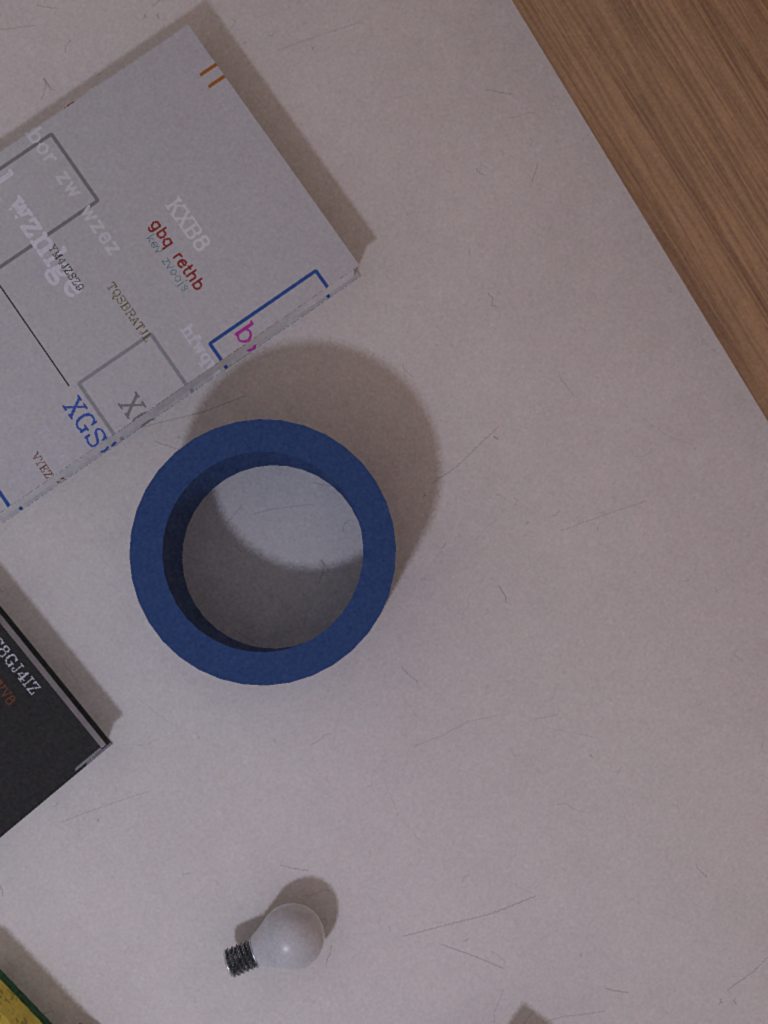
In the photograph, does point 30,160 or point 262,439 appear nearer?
point 262,439

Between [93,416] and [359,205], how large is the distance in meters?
0.143

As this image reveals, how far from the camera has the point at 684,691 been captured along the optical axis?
531 mm

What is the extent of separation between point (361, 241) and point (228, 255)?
0.058m

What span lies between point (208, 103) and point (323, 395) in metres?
0.128

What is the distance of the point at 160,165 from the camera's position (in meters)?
0.529

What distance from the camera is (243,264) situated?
0.525 m

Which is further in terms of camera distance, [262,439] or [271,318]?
[271,318]

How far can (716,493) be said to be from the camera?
53.7 centimetres

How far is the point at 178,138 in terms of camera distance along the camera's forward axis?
0.529 metres

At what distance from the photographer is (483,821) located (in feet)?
1.730

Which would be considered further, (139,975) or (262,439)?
(139,975)

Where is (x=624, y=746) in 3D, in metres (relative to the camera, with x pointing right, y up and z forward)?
(0.099, -0.096, 0.529)

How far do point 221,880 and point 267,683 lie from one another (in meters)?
0.098

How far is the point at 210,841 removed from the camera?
52.7cm

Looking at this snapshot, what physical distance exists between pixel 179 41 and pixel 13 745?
0.294 m

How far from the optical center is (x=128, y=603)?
0.534 m

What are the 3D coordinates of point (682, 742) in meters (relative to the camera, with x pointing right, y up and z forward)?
(0.122, -0.095, 0.529)

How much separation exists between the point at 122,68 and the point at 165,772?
29.0 cm

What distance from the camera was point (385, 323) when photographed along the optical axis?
543 mm

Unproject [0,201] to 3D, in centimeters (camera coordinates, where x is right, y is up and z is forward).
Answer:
(-15.7, 12.7, 52.8)
